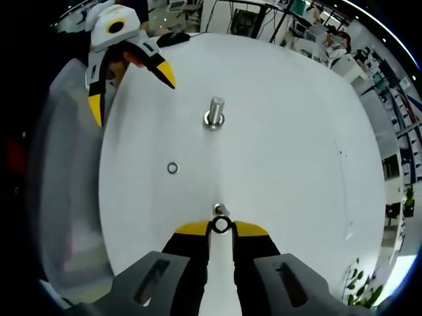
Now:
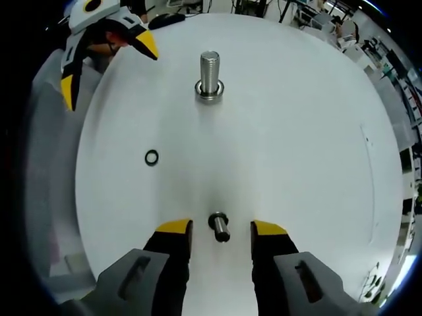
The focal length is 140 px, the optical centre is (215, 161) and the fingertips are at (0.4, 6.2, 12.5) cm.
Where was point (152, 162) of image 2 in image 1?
[173, 171]
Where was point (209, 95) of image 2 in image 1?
[214, 125]
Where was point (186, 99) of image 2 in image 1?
[195, 124]
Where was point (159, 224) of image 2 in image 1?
[179, 225]
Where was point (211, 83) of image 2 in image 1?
[216, 117]
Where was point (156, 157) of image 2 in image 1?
[176, 167]
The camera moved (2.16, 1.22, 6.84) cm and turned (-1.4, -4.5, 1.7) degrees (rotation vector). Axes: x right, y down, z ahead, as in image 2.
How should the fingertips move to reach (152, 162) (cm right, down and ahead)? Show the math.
Same point in image 1: (173, 171)
Lens distortion: too large to triangulate
Estimated depth ≈ 14.7 cm
Right of the camera ≈ -7.1 cm
Down from the camera ≈ 0.1 cm
Offset = (right, down, depth) − fingertips = (-7.1, 0.1, 14.7) − (0.4, 6.2, 12.5) = (-7.5, -6.1, 2.2) cm
Would closing now pinch that exact spot? no
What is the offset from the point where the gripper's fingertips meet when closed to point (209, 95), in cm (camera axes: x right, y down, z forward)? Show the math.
Same point in image 1: (214, 125)
Lens distortion: too large to triangulate
Estimated depth ≈ 15.2 cm
Right of the camera ≈ -0.7 cm
Down from the camera ≈ -7.7 cm
Offset = (right, down, depth) − fingertips = (-0.7, -7.7, 15.2) − (0.4, 6.2, 12.5) = (-1.1, -13.9, 2.7) cm
Would closing now pinch that exact spot? no
